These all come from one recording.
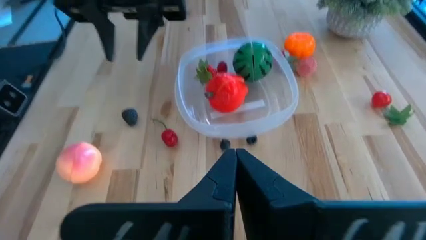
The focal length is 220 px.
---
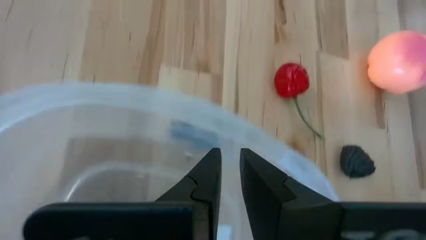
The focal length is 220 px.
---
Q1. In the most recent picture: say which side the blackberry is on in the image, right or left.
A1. right

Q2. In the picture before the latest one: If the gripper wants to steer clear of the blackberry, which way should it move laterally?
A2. right

